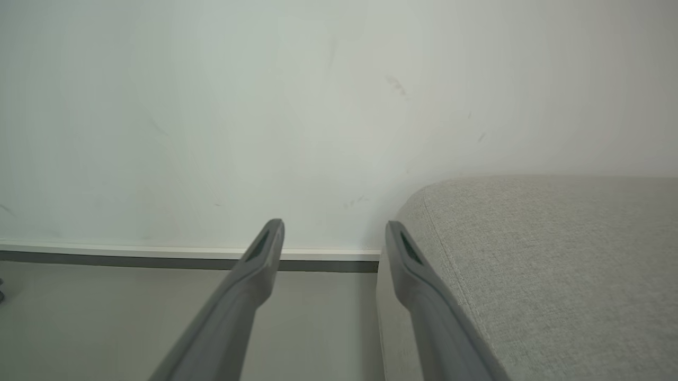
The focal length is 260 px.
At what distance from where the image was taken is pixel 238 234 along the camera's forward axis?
58.8cm

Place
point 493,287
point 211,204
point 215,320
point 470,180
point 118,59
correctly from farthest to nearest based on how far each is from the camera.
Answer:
point 211,204
point 118,59
point 470,180
point 493,287
point 215,320

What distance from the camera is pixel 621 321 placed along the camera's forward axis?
154 mm

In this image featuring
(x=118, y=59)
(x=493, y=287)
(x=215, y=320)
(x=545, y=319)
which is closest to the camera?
(x=215, y=320)

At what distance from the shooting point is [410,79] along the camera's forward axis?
399 mm

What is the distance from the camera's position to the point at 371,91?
411 mm

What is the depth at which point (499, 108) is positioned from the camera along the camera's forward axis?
41.8cm

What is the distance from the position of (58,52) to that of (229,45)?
0.29 m

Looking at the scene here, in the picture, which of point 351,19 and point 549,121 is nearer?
point 351,19

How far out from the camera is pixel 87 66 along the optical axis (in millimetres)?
397

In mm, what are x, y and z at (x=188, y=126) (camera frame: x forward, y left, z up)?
(451, 264, 150)

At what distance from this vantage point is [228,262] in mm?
636

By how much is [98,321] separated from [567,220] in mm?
803

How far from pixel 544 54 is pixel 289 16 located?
0.38m

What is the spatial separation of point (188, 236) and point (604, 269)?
686 mm

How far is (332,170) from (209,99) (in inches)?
9.43

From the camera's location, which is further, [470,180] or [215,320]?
[470,180]

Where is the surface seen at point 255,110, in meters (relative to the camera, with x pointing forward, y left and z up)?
(0.433, 0.139, 0.170)

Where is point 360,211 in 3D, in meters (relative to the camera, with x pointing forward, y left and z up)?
(0.545, -0.046, -0.001)

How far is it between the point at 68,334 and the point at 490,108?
2.970 ft

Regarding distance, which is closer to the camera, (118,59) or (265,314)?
(118,59)

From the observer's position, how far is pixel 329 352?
486 millimetres

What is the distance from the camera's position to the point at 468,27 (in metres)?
0.36
